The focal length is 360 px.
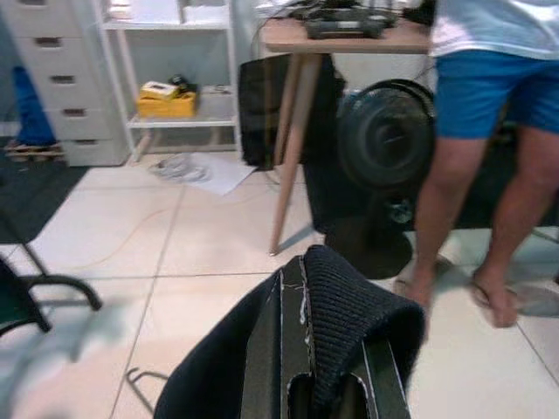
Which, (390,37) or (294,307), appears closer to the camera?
(294,307)

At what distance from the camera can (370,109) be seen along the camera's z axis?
0.981 metres

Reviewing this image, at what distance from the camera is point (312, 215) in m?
1.380

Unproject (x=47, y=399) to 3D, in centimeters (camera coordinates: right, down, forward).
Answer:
(-56.3, 46.5, 85.9)

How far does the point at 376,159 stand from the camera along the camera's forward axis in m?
0.997

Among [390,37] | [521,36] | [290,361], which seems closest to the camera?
[290,361]

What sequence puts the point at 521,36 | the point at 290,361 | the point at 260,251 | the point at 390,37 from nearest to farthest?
the point at 290,361, the point at 521,36, the point at 390,37, the point at 260,251

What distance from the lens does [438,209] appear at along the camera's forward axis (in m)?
0.892

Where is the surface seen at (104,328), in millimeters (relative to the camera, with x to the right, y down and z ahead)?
(-497, 342, 1000)

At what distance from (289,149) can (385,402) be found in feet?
3.419

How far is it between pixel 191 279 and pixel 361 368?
3.692 ft

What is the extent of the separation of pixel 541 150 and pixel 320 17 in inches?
26.33

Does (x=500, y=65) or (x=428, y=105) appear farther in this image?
(x=428, y=105)

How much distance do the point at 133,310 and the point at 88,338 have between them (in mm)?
130

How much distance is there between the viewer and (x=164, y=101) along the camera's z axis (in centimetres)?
160.8

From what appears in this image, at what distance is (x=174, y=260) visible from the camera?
1.200 m

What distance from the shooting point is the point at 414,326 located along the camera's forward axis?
7.6 cm

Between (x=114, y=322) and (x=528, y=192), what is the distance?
1.186m

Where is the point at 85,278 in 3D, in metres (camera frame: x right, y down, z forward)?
(-0.633, 0.229, 1.148)

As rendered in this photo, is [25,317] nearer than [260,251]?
Yes

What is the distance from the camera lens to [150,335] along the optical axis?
3.194 feet

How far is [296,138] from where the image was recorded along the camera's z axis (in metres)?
1.062

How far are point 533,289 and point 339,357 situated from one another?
1309mm
